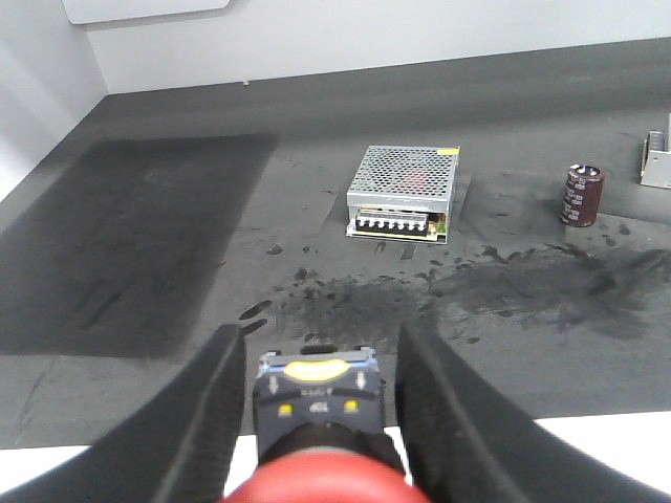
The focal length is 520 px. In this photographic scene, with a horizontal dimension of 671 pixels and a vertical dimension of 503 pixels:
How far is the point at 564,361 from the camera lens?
36.4 centimetres

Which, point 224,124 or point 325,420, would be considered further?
point 224,124

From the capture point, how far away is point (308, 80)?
3.028 feet

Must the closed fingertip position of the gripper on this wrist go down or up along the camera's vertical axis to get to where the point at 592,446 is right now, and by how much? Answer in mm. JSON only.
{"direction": "down", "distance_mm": 90}

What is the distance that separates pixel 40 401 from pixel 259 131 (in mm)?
478

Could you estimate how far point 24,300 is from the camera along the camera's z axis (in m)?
0.488

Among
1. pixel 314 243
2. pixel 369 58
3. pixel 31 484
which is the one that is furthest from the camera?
pixel 369 58

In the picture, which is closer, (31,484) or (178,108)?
(31,484)

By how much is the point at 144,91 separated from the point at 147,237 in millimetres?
511

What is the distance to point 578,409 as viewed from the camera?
1.092ft

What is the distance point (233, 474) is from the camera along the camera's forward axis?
301mm

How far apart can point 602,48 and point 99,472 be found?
1027mm

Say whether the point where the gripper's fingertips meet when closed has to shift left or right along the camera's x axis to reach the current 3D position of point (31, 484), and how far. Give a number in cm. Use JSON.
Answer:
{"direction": "left", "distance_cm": 3.5}

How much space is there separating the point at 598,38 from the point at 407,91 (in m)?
0.378

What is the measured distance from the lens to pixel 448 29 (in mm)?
910

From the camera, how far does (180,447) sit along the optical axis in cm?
7.0

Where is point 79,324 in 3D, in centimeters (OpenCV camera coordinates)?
(-21.1, 8.3, 45.2)

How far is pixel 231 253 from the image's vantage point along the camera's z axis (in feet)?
1.685

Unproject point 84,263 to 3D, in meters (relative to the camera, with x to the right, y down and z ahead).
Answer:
(-0.241, 0.035, 0.528)

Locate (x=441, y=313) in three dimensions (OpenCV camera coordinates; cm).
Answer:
(9.5, 6.8, 41.4)

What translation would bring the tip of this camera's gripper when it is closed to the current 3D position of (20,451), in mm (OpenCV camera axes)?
(-189, 109, 205)

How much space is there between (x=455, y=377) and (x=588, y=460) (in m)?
0.026

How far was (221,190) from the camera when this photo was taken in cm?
62.4

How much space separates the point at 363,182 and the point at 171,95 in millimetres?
552

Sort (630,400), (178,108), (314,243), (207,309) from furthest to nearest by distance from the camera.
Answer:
(178,108) → (314,243) → (207,309) → (630,400)

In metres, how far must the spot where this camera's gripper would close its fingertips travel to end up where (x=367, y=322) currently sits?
0.300
